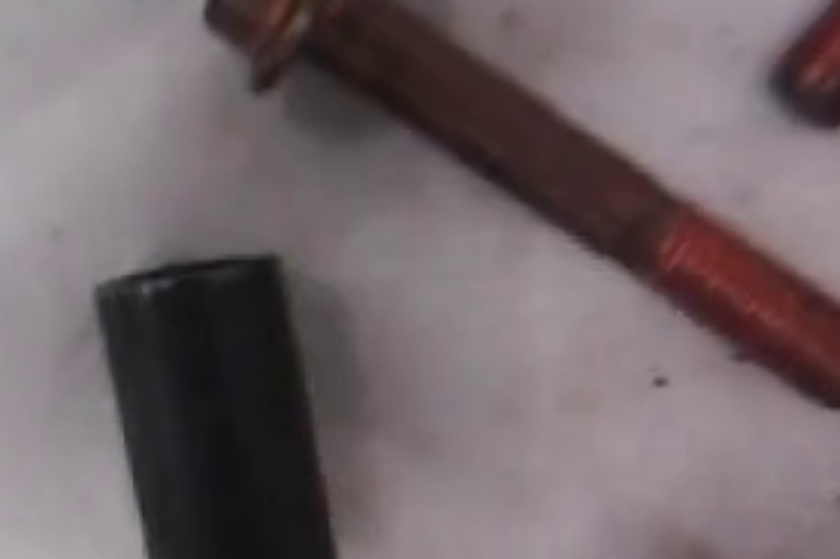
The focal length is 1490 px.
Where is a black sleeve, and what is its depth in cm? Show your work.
Pixel: (219, 439)
Edges: (127, 468), (314, 430)
Size in pixels = sqrt((314 - 127)**2 + (468 - 430)**2) = 191 px
Actual size ~ 1.8 cm
Depth = focal length * actual size / size in pixels = 1490 * 1.8 / 191 = 14.0 cm
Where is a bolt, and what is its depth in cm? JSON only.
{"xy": [545, 146], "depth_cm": 14.3}
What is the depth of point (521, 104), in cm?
14.3
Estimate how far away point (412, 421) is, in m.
0.153
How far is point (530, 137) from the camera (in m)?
0.143
